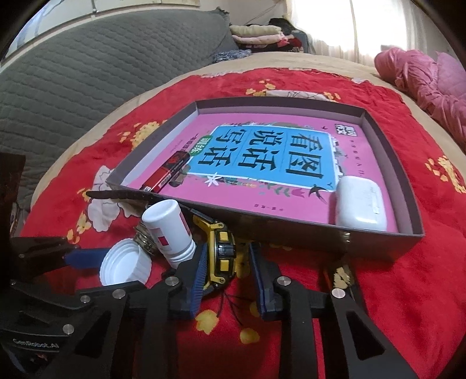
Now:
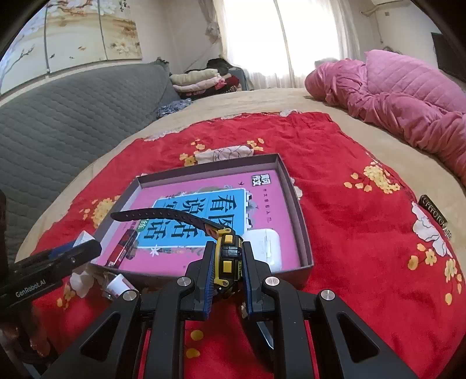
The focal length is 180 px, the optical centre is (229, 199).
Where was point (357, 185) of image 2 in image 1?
[434, 171]
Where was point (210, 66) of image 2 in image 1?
[273, 24]
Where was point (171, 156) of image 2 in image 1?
[236, 90]
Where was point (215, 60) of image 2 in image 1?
[278, 19]
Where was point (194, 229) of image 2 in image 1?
[271, 162]
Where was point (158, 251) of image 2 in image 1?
[217, 180]
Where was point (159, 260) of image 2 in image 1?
[219, 191]
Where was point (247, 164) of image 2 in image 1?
[330, 110]
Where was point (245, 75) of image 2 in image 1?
[308, 40]
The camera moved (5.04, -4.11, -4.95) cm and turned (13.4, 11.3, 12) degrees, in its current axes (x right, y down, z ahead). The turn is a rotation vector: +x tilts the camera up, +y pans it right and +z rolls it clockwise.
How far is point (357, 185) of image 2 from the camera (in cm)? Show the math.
Same point in image 1: (434, 171)
Lens distortion: too large to triangulate
Estimated depth ~ 24.8 cm
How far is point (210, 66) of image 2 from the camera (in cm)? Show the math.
Same point in image 1: (273, 24)
Lens distortion: too large to triangulate
Estimated depth ~ 212.2 cm
